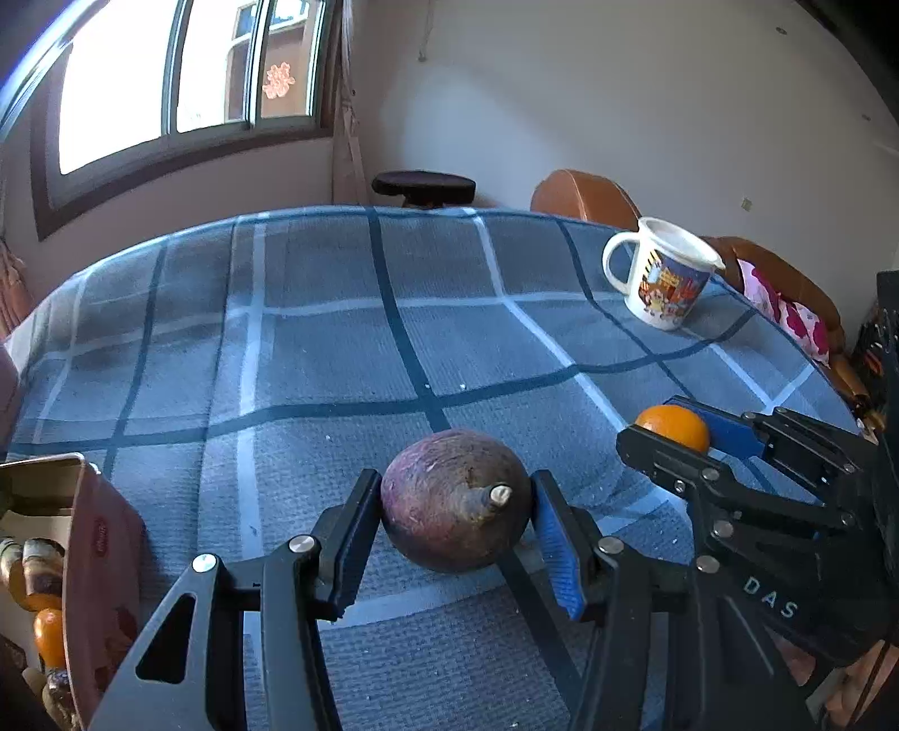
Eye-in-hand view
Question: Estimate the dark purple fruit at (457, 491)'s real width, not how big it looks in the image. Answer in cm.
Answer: Around 5 cm, I'd say.

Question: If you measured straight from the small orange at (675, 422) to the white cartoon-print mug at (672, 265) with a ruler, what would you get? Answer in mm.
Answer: Looks like 219 mm.

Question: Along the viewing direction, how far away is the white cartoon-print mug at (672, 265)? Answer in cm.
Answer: 26 cm, roughly.

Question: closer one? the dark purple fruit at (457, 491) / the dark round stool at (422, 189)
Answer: The nearer one is the dark purple fruit.

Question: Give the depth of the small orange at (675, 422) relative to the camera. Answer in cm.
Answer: It's about 13 cm away.

